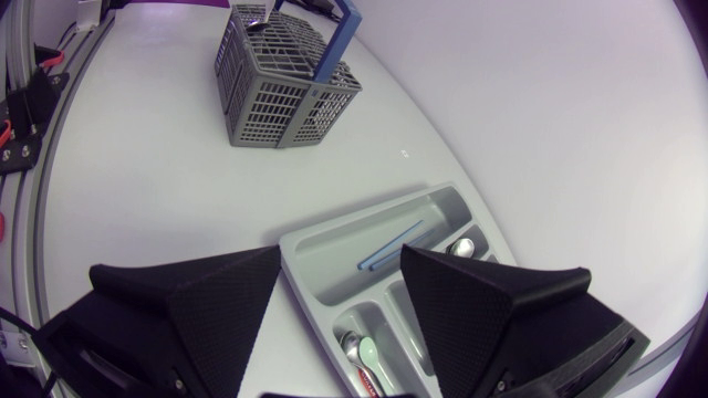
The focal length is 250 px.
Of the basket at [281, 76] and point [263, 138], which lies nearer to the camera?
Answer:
the basket at [281, 76]
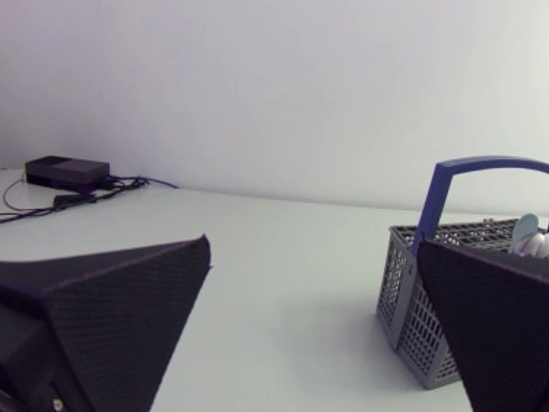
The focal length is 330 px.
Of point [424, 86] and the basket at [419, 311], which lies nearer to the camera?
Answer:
the basket at [419, 311]
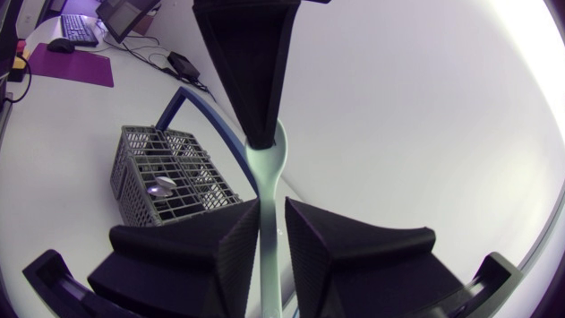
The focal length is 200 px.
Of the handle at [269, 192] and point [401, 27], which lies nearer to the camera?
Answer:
the handle at [269, 192]
